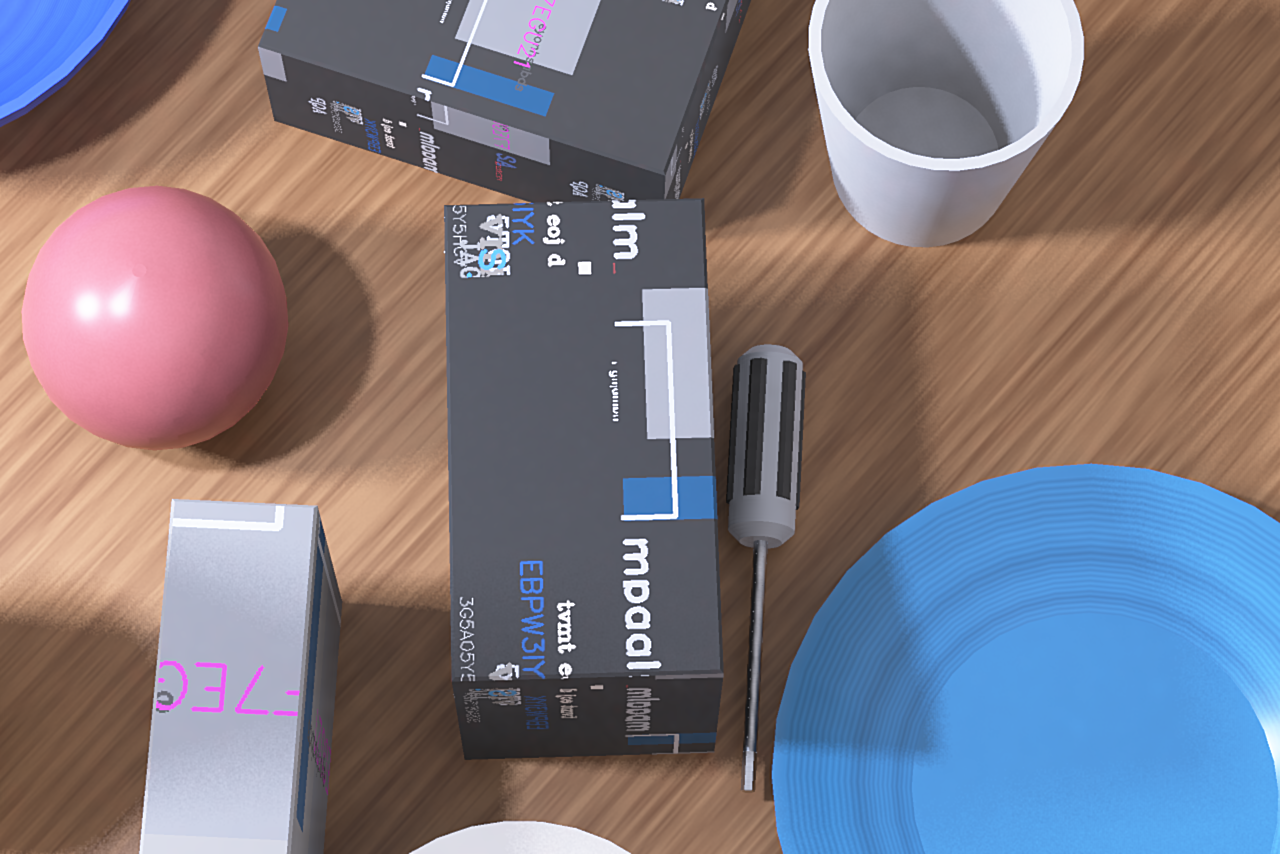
pixel [91, 325] depth from viewpoint - 34.5 inches
estimated depth of the ball near [154, 317] - 34.5 inches
distance between the screwdriver near [763, 491] and the box near [581, 479] - 3.1 inches
the box near [581, 479] distance from lens - 33.3 inches
pixel [3, 688] to the ball near [154, 317] straight line - 4.3 inches
